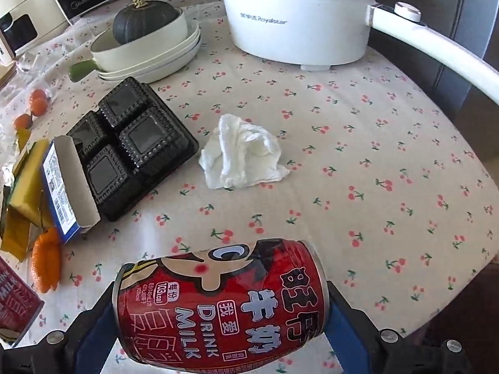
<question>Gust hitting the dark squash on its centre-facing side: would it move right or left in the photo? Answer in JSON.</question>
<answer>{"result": "left"}</answer>
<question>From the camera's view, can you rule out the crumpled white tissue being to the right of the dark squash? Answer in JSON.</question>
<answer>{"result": "no"}</answer>
